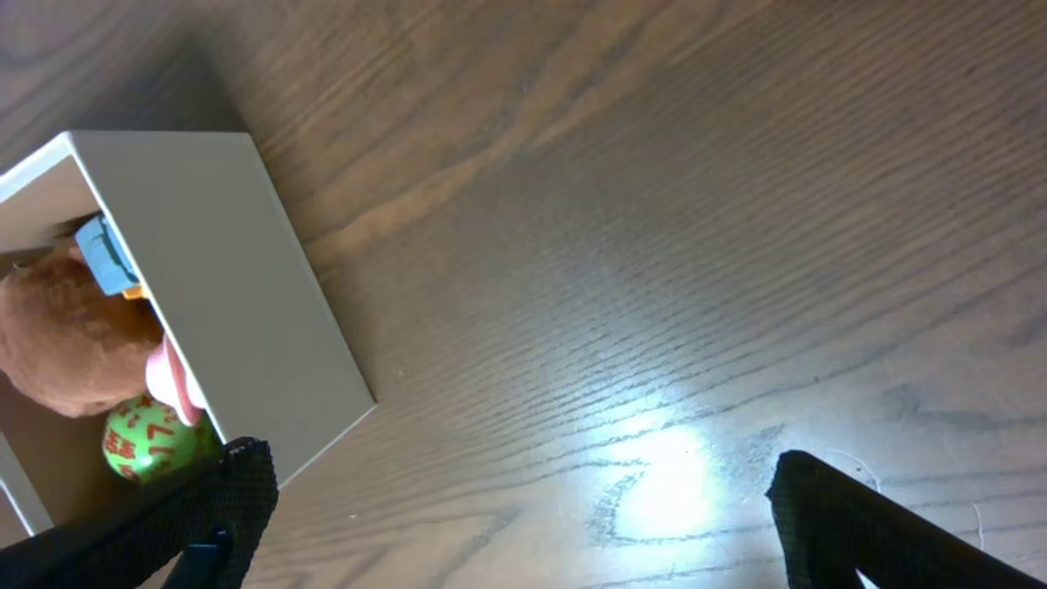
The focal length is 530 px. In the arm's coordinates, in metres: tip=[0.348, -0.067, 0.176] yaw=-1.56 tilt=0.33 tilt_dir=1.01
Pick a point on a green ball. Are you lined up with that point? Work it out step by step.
Green ball: at (151, 444)
Spot straight below the gripper: (625, 272)
Error right in the picture: about -0.278 m
Error up in the picture: about -0.115 m
Picture right, in the arm's axes = (cos(yaw), sin(yaw)) = (cos(-1.56), sin(-1.56)) = (0.011, -1.000)
Picture up, in the arm's axes = (-sin(yaw), cos(yaw)) = (1.000, 0.011)
Move = error right * picture right + error up * picture up = -0.278 * (0.011, -1.000) + (-0.115) * (1.000, 0.011) = (-0.118, 0.277) m
Goal = tip + move = (0.348, -0.067) + (-0.118, 0.277) = (0.230, 0.210) m
Distance to move = sqrt((-0.118)^2 + 0.277^2) = 0.301 m
Lined up (within 0.02 m)? 0.301 >= 0.02, so no
